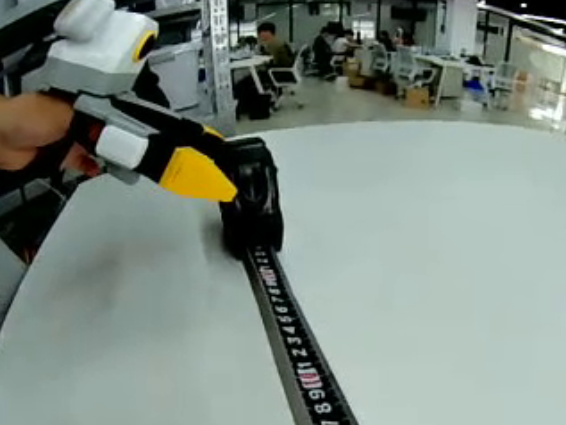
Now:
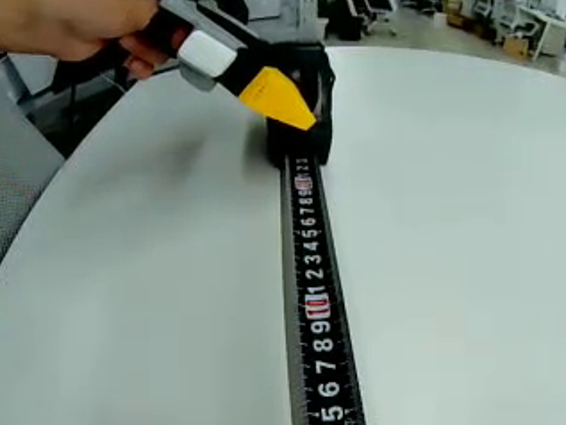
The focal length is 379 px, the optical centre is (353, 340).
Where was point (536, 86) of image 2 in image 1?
[446, 132]
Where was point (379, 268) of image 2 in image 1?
[351, 331]
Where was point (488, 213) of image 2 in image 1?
[430, 265]
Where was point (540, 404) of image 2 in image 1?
[513, 411]
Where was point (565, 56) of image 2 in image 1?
[465, 95]
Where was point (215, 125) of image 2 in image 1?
[168, 223]
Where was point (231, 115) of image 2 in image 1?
[180, 213]
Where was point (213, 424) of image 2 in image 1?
out of view
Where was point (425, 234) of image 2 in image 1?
[382, 295]
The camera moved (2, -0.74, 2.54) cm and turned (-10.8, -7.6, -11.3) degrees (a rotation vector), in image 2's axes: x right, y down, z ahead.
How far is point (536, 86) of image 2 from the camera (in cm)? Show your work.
Same point in image 1: (446, 132)
Lens distortion: too large to triangulate
Depth by eye ~ 43.5 cm
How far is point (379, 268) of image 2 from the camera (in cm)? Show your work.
Same point in image 1: (351, 331)
Lens distortion: small
Without the rotation = (351, 331) rotated by (10.8, 7.6, 11.3) degrees = (411, 263)
Parallax in x = 411 - 379 = 32 px
Pixels from centre = 411 - 353 = 58 px
Depth = (focal length * move right - pixels from centre * move ahead) / parallax = (379 * 2 - 58 * 2.54) / 32 = (758 - 147.32) / 32 = 610.68 / 32 = 19.1 cm
